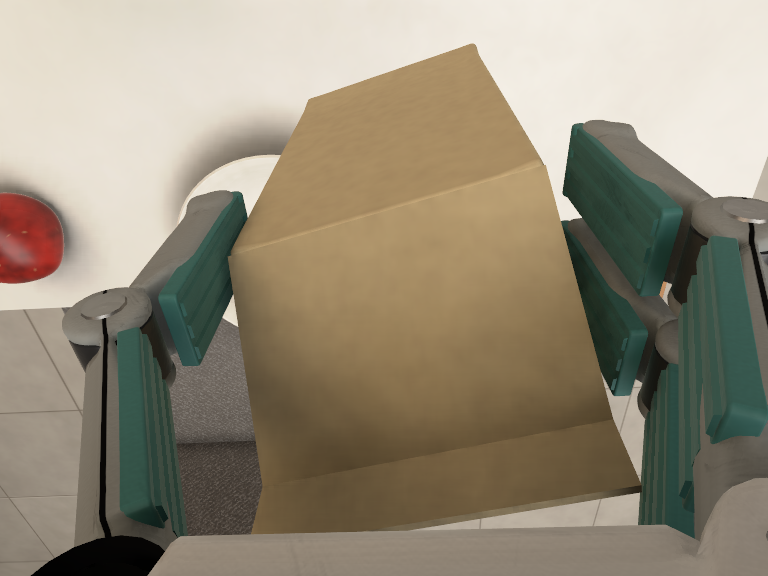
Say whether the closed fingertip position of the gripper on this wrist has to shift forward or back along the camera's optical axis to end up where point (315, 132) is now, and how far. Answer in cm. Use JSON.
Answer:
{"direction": "forward", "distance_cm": 5.1}

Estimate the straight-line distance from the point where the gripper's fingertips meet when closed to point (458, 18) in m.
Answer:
0.36

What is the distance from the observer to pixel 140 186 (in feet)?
1.65

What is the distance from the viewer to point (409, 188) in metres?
0.12

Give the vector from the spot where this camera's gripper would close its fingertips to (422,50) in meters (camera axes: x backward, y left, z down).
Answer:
(-0.305, -0.027, -0.184)

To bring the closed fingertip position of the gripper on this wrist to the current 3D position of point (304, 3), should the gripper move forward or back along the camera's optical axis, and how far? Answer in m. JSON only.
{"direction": "forward", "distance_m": 0.285}

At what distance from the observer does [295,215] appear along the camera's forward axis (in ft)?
0.42

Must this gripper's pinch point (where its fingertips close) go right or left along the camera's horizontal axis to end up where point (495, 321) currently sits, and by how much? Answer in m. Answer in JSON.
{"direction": "right", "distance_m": 0.017}

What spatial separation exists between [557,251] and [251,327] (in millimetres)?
67

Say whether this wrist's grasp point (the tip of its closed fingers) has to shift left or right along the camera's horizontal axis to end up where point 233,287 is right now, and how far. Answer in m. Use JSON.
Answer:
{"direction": "left", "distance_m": 0.039}

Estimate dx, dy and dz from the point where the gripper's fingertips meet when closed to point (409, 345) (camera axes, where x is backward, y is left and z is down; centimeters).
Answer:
(2.1, 0.0, 2.4)

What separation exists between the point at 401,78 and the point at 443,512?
16.5 centimetres

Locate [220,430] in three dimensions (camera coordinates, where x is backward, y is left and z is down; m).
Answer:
(-1.125, 0.350, 0.305)

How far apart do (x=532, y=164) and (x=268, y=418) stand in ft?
0.25

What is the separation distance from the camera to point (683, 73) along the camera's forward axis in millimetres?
444

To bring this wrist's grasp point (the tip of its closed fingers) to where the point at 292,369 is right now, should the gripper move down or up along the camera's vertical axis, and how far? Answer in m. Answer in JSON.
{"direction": "down", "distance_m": 0.030}

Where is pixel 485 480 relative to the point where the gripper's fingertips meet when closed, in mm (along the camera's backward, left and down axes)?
(33, -14, 48)

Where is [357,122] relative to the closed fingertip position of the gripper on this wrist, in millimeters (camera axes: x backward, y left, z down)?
(-43, 14, -42)

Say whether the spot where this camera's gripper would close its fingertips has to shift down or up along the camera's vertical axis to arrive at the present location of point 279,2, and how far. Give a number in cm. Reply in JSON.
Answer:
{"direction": "up", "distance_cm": 21.3}

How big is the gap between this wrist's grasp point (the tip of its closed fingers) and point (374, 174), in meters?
0.02
